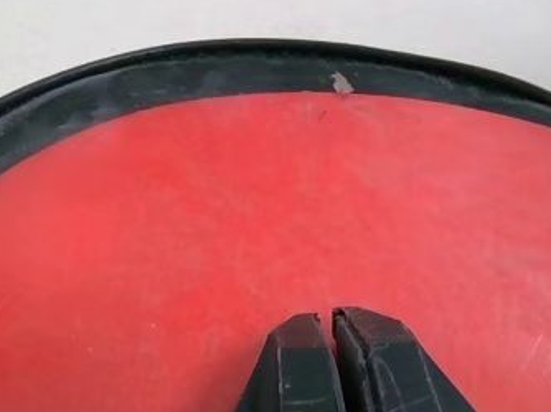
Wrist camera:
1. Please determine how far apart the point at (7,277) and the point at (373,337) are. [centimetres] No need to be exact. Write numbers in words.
seven centimetres
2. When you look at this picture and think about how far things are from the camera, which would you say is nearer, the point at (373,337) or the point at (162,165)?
the point at (373,337)
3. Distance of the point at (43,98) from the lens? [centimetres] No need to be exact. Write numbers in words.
fifteen centimetres
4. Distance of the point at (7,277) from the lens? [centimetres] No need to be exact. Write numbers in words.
twelve centimetres
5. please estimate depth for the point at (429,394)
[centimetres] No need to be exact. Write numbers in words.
seven centimetres
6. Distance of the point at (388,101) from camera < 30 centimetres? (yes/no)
yes
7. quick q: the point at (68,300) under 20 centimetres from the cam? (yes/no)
yes
